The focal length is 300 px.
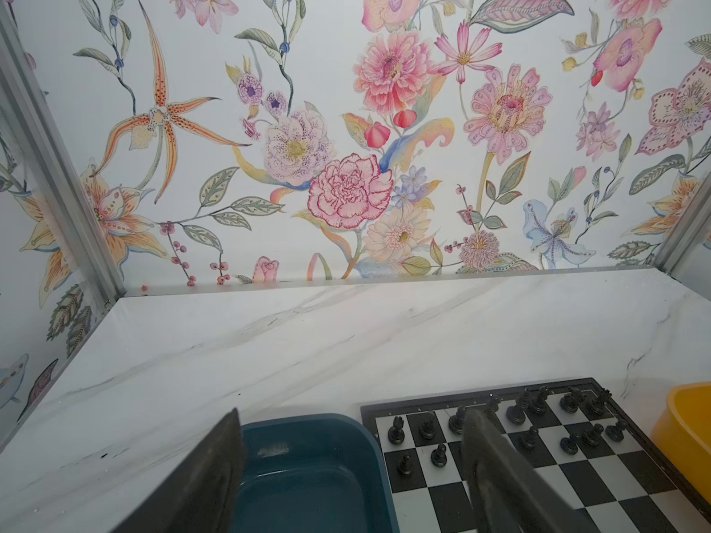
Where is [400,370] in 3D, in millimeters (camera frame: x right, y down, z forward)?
(64, 137, 428)

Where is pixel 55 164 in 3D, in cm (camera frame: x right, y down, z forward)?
(-43.4, -13.8, 42.5)

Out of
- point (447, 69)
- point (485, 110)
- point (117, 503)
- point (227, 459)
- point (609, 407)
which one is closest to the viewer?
point (227, 459)

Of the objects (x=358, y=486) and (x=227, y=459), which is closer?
(x=227, y=459)

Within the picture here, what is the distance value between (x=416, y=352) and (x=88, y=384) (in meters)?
0.44

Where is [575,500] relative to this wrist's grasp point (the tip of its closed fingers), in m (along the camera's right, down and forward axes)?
(0.211, 0.160, 0.196)

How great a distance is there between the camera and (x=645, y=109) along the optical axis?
54.3cm

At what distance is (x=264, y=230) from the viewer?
21.87 inches

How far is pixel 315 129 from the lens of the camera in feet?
1.59

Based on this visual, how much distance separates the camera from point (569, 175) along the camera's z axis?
0.60 metres

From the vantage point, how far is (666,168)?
0.61 m

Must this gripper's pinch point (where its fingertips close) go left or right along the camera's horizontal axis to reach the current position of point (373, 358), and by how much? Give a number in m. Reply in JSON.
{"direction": "right", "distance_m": 0.028}

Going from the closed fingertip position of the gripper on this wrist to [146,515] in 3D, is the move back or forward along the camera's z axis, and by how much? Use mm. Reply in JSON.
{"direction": "back", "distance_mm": 35}

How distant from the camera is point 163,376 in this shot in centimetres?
40.3

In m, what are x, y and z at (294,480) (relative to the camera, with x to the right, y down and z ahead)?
(-0.062, 0.203, 0.308)

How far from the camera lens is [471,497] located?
3.64 inches

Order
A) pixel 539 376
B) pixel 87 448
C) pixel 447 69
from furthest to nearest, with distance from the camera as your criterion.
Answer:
pixel 447 69
pixel 539 376
pixel 87 448

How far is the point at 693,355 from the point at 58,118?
39.80 inches

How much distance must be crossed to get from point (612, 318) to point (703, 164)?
38.8 centimetres

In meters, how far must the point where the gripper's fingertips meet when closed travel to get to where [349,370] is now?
0.34

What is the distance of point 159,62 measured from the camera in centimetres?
40.7

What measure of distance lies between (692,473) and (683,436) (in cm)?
3.3

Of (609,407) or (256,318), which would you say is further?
(256,318)

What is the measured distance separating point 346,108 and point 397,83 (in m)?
0.09

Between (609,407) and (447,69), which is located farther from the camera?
(447,69)

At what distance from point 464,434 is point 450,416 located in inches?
11.45

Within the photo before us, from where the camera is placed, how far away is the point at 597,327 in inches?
20.31
